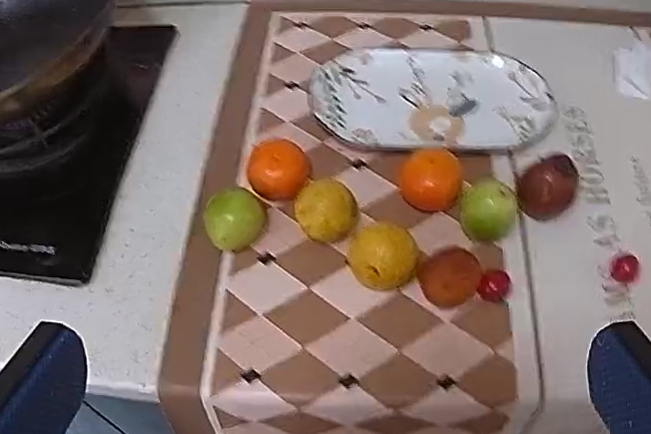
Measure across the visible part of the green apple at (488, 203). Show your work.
True size ≈ 5.9 cm
Opposite edges: (488, 179), (488, 240)
Size in the image = 240 - 179 = 61 px
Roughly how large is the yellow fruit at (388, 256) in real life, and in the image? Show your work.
True size ≈ 6.3 cm
Opposite edges: (347, 256), (418, 256)
Size in the image = 418 - 347 = 71 px
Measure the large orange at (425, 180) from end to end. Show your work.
True size ≈ 6.3 cm
Opposite edges: (398, 180), (462, 180)
Size in the image = 462 - 398 = 64 px
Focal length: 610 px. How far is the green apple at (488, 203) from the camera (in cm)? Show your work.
Depth = focal length · true size / size in the image = 610 · 5.9 / 61 = 59.0 cm
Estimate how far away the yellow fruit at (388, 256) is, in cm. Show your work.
Depth = focal length · true size / size in the image = 610 · 6.3 / 71 = 54.1 cm
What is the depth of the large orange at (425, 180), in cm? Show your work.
Depth = focal length · true size / size in the image = 610 · 6.3 / 64 = 60.0 cm
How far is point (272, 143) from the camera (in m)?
0.614
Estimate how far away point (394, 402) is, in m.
0.481
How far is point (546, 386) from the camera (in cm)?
48.1
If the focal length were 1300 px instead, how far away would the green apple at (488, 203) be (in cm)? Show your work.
Depth = focal length · true size / size in the image = 1300 · 5.9 / 61 = 125.7 cm
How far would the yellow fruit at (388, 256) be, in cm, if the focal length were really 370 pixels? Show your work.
Depth = focal length · true size / size in the image = 370 · 6.3 / 71 = 32.8 cm
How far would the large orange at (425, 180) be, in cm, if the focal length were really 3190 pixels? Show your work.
Depth = focal length · true size / size in the image = 3190 · 6.3 / 64 = 314.0 cm
